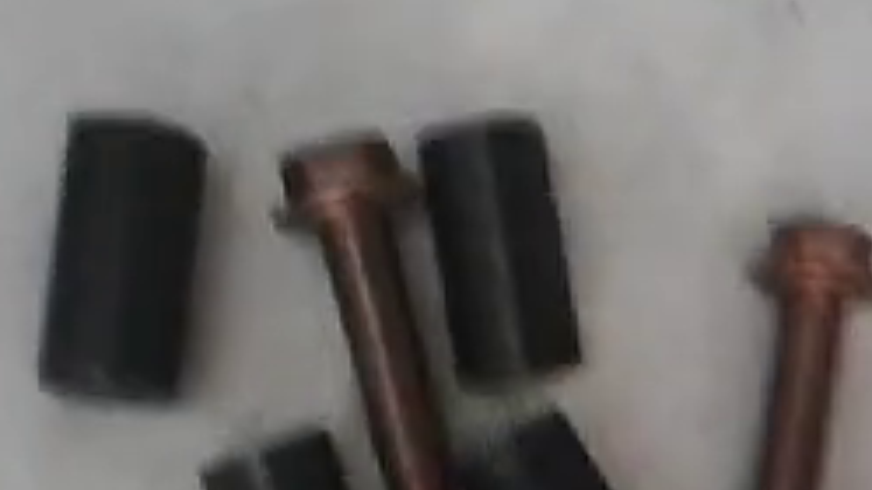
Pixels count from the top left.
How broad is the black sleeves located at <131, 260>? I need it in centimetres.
1.7
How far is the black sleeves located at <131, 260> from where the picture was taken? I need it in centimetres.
21.3
